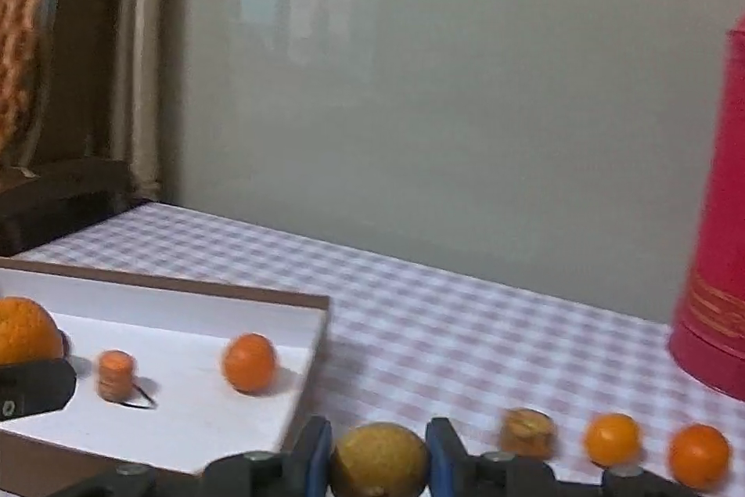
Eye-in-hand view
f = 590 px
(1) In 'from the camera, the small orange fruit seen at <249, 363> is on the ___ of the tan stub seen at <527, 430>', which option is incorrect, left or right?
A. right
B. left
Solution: A
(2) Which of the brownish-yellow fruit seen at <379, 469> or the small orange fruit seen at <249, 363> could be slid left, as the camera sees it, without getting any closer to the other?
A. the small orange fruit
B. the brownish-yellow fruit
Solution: A
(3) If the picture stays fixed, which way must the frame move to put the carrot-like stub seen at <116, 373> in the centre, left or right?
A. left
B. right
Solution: A
